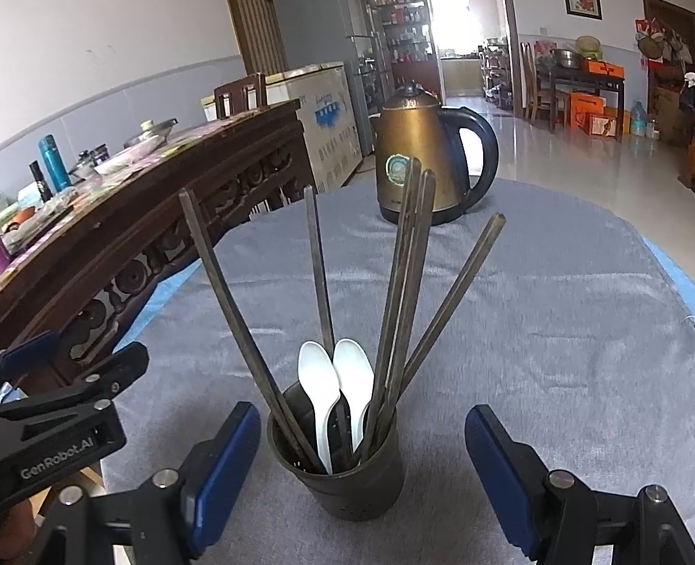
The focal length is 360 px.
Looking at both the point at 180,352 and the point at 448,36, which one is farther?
the point at 448,36

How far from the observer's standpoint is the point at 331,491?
0.185 meters

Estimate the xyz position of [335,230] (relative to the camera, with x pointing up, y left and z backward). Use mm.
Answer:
(89, 21, -609)

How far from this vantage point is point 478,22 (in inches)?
141.13

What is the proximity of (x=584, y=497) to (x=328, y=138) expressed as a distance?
7.487 feet

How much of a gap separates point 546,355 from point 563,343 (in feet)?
0.092

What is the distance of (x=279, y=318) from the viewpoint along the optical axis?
1.463ft

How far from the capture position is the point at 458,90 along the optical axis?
4.601 m

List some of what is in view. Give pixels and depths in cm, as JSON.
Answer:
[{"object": "dark round utensil cup", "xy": [347, 484], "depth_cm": 17.5}, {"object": "grey tablecloth", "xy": [555, 311], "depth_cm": 35.8}]

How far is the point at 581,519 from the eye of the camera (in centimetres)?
5.4

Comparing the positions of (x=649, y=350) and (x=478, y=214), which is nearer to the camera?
(x=649, y=350)

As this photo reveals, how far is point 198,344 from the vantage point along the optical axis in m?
0.434

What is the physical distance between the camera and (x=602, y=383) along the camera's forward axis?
0.879 ft

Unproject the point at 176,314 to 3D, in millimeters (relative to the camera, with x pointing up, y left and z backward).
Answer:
(-44, 259, -494)

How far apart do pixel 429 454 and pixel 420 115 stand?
455mm

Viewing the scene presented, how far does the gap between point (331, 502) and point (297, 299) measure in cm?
29.6

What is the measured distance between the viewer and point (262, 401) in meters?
0.341
